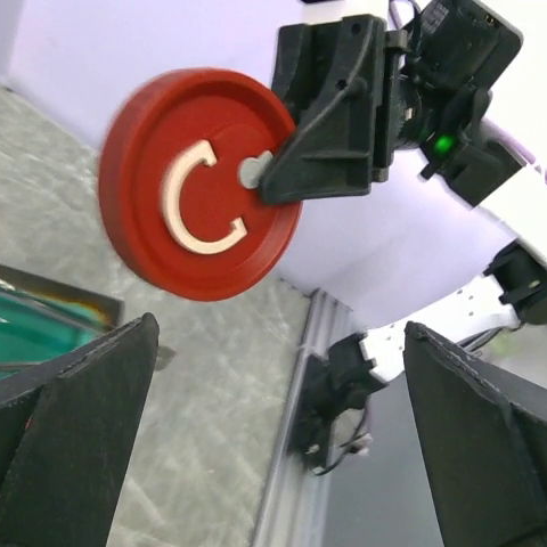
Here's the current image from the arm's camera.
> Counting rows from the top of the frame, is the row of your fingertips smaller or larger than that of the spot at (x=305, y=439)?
Smaller
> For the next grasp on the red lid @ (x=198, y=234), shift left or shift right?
Left
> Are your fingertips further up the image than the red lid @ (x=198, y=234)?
No
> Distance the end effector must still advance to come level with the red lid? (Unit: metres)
0.076 m
